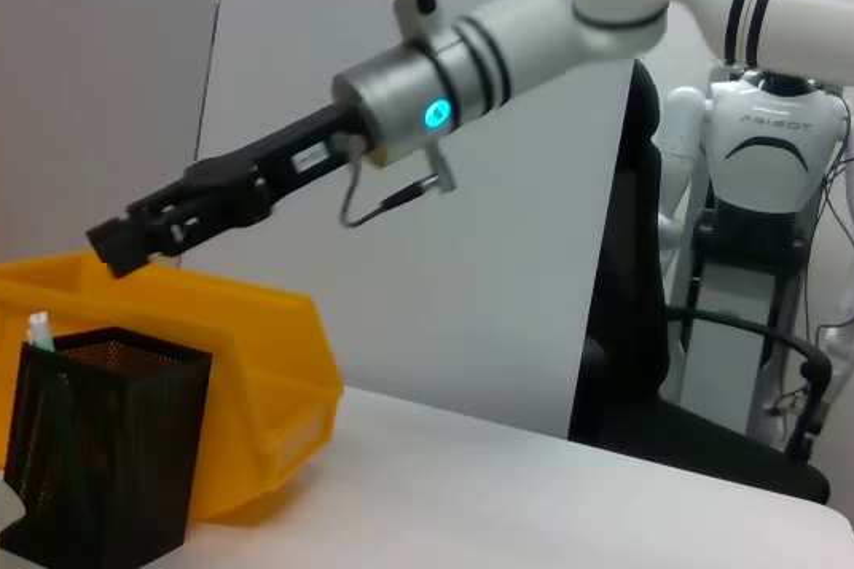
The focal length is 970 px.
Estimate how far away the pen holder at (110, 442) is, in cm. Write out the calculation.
Real size ~ 9.6 cm
Opposite edges: (10, 438), (194, 464)
Size in the image = sqrt((194 - 10)**2 + (464 - 438)**2) = 186 px
Depth = focal length * real size / size in the image = 970 * 9.6 / 186 = 50.1 cm
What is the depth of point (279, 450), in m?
0.567
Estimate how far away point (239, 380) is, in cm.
54.7
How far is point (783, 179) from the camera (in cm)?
234.7
